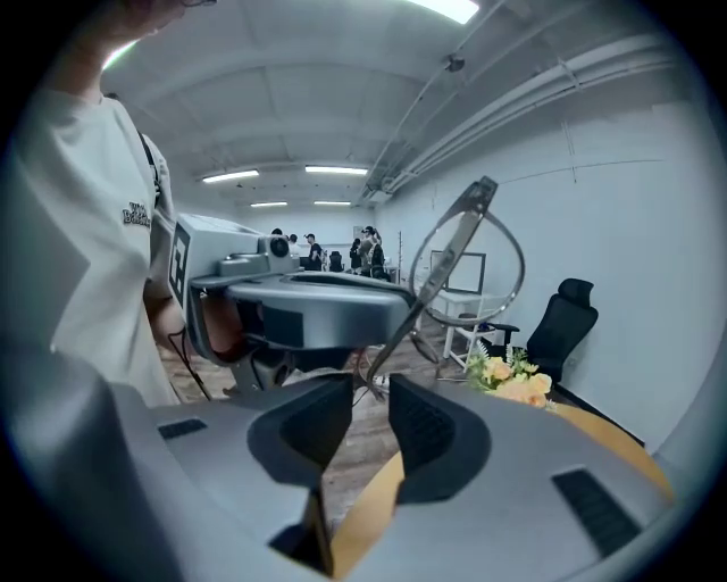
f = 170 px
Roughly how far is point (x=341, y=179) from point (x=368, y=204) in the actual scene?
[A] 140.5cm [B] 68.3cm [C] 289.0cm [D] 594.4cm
[A]
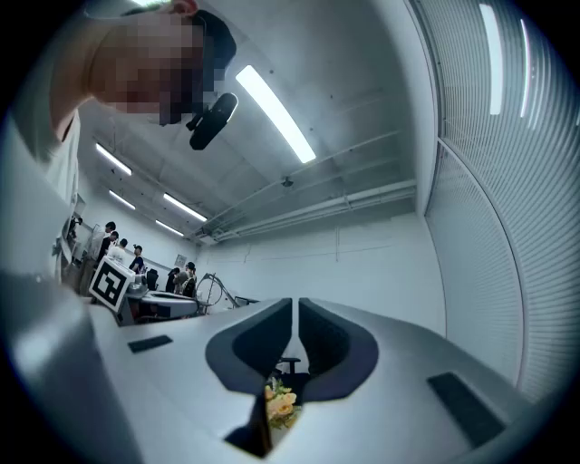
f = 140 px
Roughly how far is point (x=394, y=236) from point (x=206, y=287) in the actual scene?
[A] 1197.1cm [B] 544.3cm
[B]
